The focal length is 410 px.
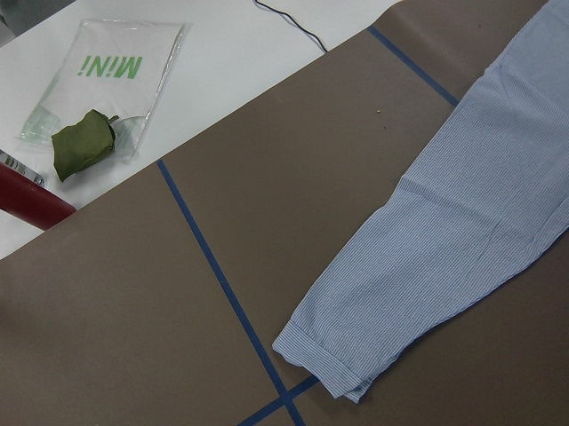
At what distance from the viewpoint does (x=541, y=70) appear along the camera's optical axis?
566mm

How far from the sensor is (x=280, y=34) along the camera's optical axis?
848 millimetres

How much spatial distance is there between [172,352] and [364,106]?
430 mm

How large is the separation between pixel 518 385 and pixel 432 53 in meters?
0.46

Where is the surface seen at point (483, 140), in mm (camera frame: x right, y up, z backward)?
(260, 98, -543)

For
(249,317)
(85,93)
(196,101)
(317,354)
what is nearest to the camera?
(317,354)

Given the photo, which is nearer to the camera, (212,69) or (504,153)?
(504,153)

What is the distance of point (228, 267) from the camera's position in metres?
0.55

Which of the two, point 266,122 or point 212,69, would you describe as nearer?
point 266,122

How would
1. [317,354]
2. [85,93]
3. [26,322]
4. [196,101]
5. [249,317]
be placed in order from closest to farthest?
[317,354] → [249,317] → [26,322] → [196,101] → [85,93]

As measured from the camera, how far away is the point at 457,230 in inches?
19.83

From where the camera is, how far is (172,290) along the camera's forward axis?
554mm

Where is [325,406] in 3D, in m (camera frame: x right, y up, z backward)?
(0.045, -0.212, -0.459)

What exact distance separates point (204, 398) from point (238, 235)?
0.680ft

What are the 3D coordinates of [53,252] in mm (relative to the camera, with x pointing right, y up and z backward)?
(-347, -56, -620)

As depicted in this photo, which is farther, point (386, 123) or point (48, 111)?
point (48, 111)

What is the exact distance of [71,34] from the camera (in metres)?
0.99

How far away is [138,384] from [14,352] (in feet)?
0.65

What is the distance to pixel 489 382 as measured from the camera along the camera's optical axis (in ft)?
1.42

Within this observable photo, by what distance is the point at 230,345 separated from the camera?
0.51 metres

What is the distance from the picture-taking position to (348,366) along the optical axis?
45.9 cm

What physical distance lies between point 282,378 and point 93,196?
1.702 feet

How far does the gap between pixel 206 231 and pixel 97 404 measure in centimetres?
25.6
